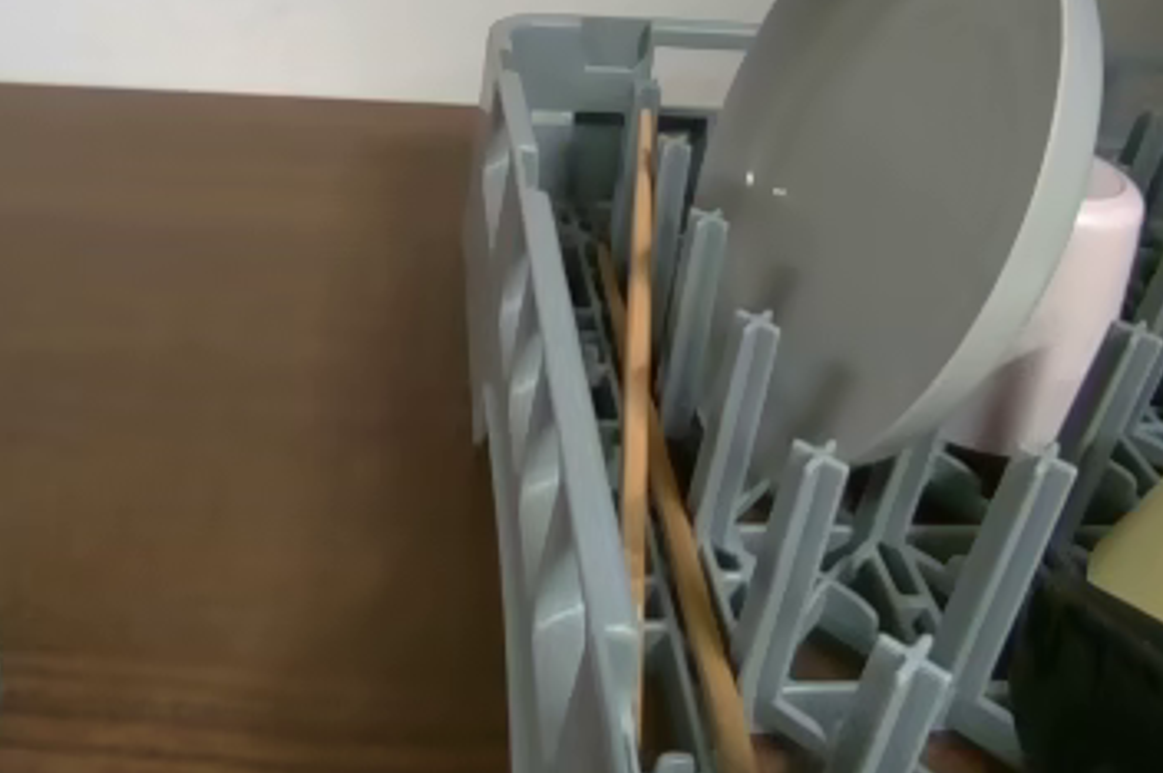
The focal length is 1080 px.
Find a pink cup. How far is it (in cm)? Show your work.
Location: (1009, 417)
Edges: (988, 451), (1135, 193)
Apparent span = √((1135 - 988)² + (451 - 193)²) = 297 px
True span ≈ 9.2 cm
Depth = focal length · true span / apparent span = 1080 · 9.2 / 297 = 33.5 cm
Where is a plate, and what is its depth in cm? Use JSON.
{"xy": [897, 163], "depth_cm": 32.0}
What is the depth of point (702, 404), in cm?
36.2
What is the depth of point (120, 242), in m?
0.473
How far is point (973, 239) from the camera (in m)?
0.269
